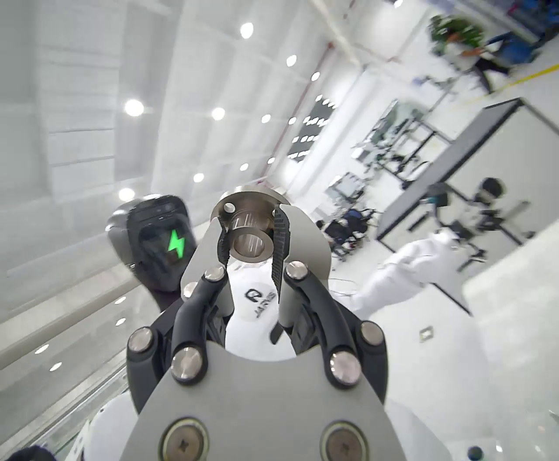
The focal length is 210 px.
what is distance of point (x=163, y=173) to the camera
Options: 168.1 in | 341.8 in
168.1 in
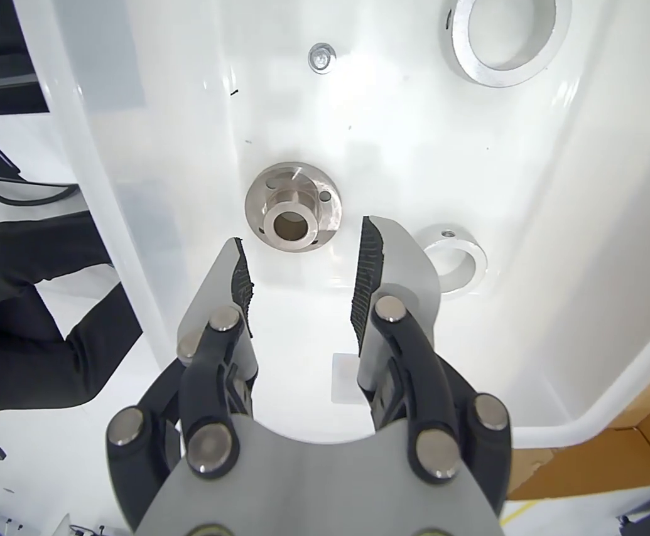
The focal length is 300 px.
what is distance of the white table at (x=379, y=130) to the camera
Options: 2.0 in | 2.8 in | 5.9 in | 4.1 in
5.9 in
